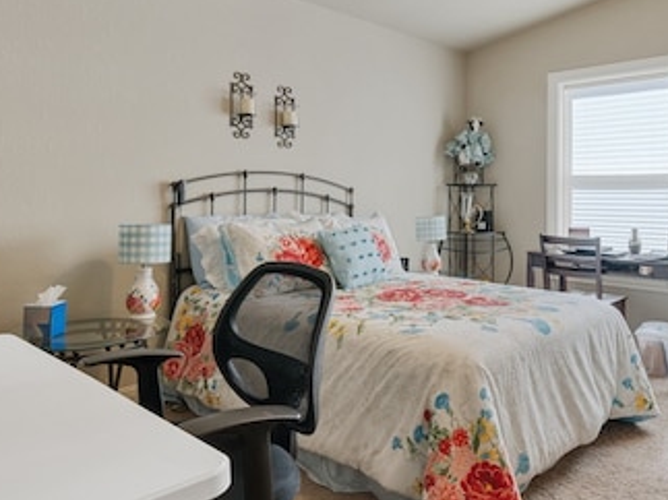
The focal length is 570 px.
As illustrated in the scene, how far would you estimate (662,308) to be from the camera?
401 cm

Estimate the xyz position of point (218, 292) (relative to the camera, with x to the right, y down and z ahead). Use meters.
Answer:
(-0.58, 0.20, 3.10)

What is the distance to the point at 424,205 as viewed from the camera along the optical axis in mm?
4827

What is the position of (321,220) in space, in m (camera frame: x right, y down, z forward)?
(-0.06, -0.20, 3.62)

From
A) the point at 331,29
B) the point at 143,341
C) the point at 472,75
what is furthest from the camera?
the point at 472,75

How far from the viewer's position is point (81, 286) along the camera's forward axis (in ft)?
10.3

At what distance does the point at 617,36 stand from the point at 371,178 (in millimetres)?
2159

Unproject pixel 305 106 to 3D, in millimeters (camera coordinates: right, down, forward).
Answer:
(-184, -1005, 3929)

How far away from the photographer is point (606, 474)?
239 cm

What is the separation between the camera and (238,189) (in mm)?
3678

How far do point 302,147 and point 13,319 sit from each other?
6.36ft

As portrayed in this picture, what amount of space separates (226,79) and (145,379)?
233 centimetres

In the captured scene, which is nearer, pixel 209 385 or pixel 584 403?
pixel 584 403

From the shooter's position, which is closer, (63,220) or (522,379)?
(522,379)

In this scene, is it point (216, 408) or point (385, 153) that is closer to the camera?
point (216, 408)

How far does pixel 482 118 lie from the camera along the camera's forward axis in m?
4.97

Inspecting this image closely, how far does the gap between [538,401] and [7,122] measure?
266cm

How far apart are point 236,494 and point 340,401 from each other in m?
0.95

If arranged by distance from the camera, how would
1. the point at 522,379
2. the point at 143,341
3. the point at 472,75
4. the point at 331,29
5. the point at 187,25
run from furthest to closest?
the point at 472,75 → the point at 331,29 → the point at 187,25 → the point at 143,341 → the point at 522,379

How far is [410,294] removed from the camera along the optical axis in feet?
9.56

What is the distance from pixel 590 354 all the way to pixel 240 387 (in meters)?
1.57

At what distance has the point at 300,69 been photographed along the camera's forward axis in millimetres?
3865

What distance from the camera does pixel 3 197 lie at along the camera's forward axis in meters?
2.83
